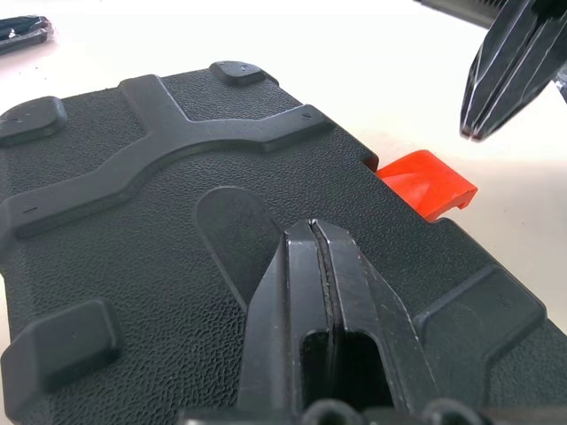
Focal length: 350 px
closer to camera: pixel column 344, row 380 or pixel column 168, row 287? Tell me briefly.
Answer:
Pixel column 344, row 380.
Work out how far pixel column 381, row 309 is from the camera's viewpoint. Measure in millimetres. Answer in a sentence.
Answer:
I'd estimate 62 mm.
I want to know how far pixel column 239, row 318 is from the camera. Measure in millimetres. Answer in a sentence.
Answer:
That's 91 mm.
